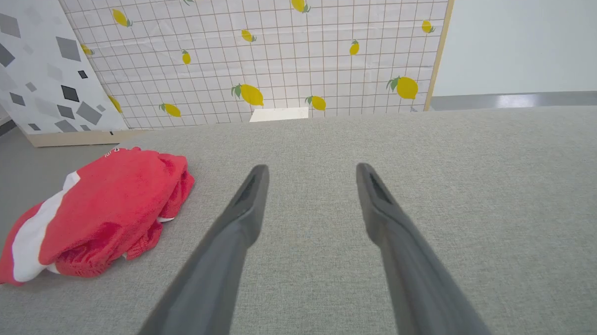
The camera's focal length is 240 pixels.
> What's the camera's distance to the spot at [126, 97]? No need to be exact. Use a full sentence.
The distance between the camera and the spot at [126, 97] comes out to 946 millimetres.
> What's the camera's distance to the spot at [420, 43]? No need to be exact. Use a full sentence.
The distance between the camera and the spot at [420, 43] comes out to 772 millimetres.
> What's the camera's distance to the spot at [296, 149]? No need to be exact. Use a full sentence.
The distance between the camera and the spot at [296, 149] comes out to 362 millimetres.
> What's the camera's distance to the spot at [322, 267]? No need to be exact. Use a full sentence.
The distance between the camera and the spot at [322, 267] comes out to 221 millimetres.
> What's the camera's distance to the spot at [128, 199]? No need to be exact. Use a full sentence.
The distance between the camera and the spot at [128, 199] comes out to 237 millimetres.
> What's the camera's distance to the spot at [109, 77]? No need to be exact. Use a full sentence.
The distance between the camera and the spot at [109, 77] comes out to 892 millimetres.
